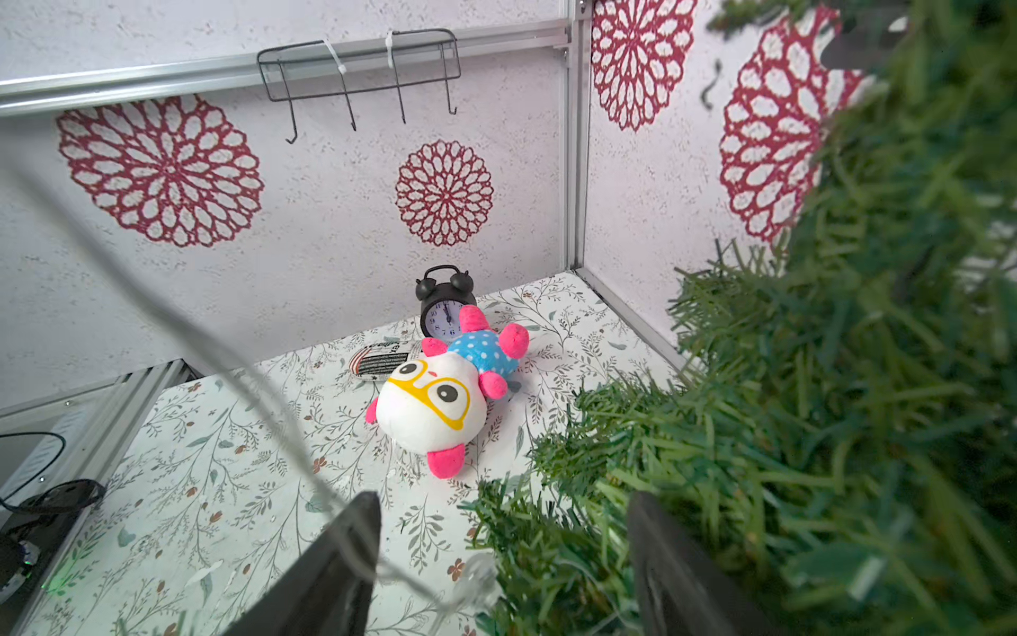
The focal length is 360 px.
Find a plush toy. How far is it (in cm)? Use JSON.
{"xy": [429, 409], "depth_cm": 37.1}
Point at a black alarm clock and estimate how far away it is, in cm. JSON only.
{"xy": [443, 299], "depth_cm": 52.0}
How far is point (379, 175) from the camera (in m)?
0.567
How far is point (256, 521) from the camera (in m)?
0.373
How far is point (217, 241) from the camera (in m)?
0.539
